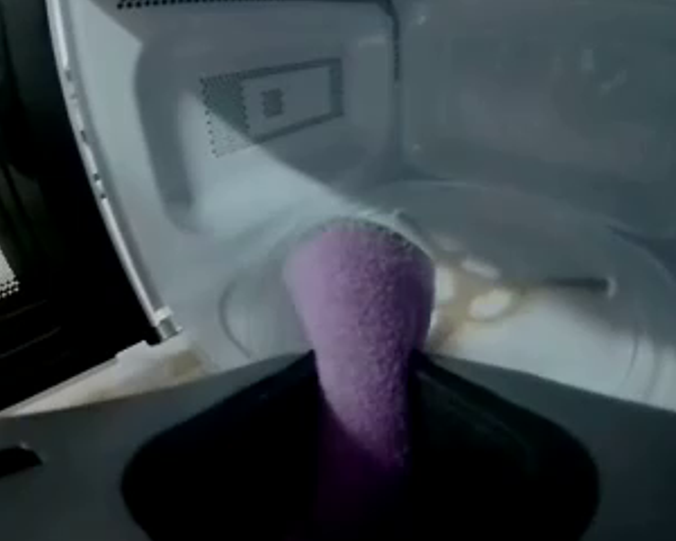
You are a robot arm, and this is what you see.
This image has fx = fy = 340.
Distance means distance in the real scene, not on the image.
For the log: distance between point <93, 143> and point <163, 300>?
Answer:
0.12 meters
need distance point <129, 280> to point <143, 246>
Answer:
0.03 meters
How far into the scene is point <100, 158>, counting from the camera?
Answer:
0.16 meters
Is point <143, 246> less than 0.1 meters out from the lens? (yes/no)
Answer:
no
Need depth of point <163, 300> from the camera.
Answer:
0.24 meters
Under 0.5 meters from the camera, point <129, 280>? (yes/no)
Answer:
yes
how far between point <224, 66> and point <79, 5>
Answer:
0.10 meters
For this image, is point <93, 143> less than 0.11 meters away from the camera? (yes/no)
Answer:
no
